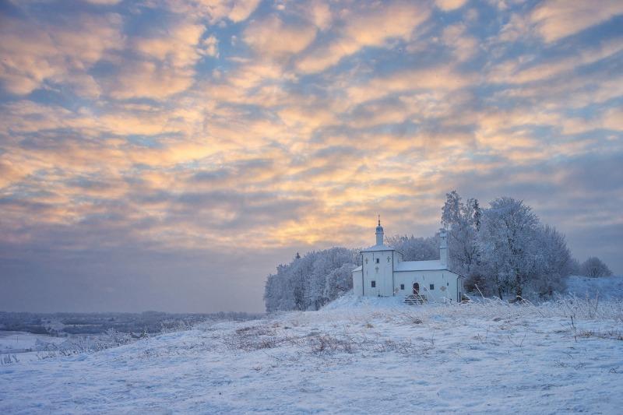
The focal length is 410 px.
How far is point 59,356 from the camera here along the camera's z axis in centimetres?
1267

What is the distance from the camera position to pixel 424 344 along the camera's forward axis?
8.88 m

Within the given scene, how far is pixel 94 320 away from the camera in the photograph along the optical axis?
75.6 meters

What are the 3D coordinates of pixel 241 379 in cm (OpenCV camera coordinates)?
(-126, 311, 735)

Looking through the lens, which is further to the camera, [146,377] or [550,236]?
[550,236]

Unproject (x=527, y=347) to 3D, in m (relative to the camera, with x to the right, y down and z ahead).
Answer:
(4.08, 2.65, 7.68)

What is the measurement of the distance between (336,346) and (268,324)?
33.7 ft

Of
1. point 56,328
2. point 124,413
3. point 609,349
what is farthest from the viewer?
point 56,328

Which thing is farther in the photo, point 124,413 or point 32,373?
point 32,373

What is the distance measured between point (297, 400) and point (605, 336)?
20.0ft

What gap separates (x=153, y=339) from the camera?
584 inches

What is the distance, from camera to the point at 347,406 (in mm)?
5395

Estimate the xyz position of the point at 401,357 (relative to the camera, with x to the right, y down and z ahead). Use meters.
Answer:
(1.75, 2.93, 7.91)

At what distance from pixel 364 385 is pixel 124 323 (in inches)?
2288

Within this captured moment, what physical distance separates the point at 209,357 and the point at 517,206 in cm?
5200

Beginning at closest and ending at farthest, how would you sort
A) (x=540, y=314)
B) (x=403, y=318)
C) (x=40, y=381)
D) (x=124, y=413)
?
(x=124, y=413) < (x=40, y=381) < (x=540, y=314) < (x=403, y=318)

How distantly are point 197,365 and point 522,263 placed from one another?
49979mm

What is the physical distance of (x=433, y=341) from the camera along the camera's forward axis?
9.00 metres

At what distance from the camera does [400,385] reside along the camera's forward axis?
615 cm

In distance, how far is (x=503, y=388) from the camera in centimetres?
560

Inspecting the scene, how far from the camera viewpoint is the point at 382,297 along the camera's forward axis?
56781mm

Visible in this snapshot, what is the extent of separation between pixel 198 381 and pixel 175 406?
1565 millimetres

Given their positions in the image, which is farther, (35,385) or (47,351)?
(47,351)
